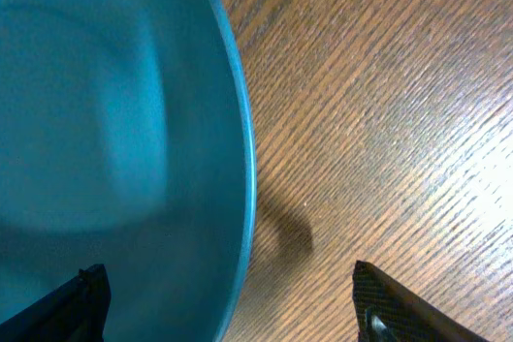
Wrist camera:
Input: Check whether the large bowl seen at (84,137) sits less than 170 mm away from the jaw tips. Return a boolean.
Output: True
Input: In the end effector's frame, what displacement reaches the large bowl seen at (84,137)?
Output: Left 57 mm, up 28 mm and forward 50 mm
